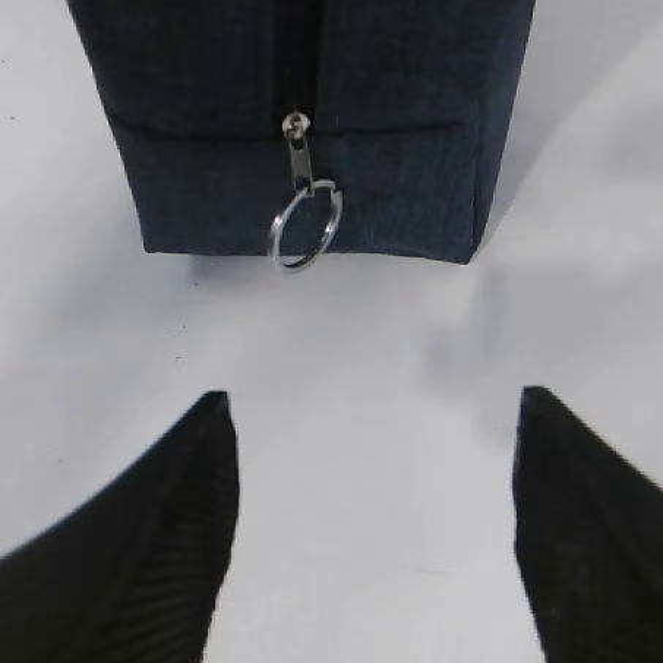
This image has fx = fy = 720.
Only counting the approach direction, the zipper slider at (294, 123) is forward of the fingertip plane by 9.3 cm.
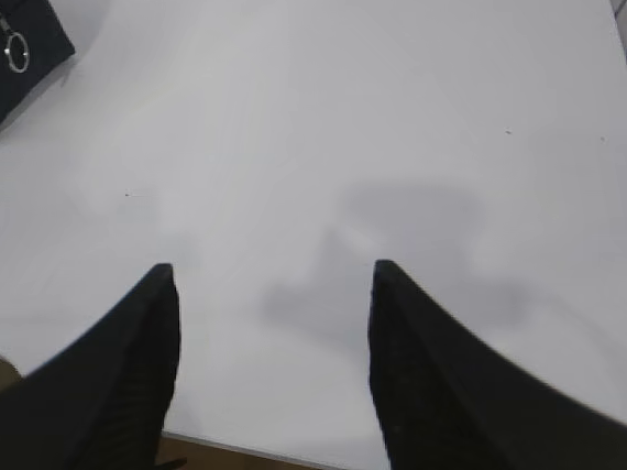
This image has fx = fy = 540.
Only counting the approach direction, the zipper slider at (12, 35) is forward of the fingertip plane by 31.9 cm.
